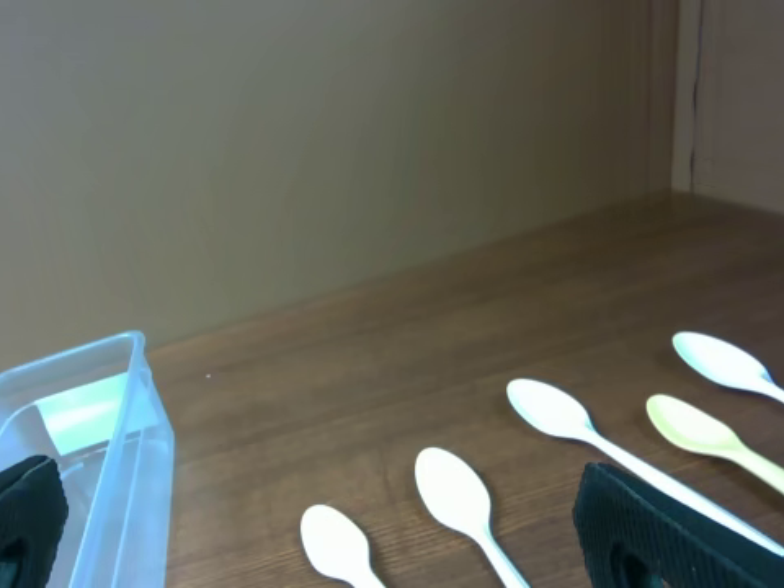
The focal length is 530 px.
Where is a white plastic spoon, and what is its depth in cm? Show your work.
Location: (335, 546)
Edges: (310, 560), (367, 539)
Apparent size = √((367 - 310)² + (560 - 539)²) = 61 px
Actual size ≈ 3.5 cm
Distance from the camera = focal length · actual size / apparent size = 530 · 3.5 / 61 = 30.4 cm
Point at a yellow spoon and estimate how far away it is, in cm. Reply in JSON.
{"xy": [688, 427], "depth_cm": 31.6}
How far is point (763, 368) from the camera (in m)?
0.35
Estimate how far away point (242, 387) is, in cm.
50.2
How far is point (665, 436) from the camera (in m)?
0.32
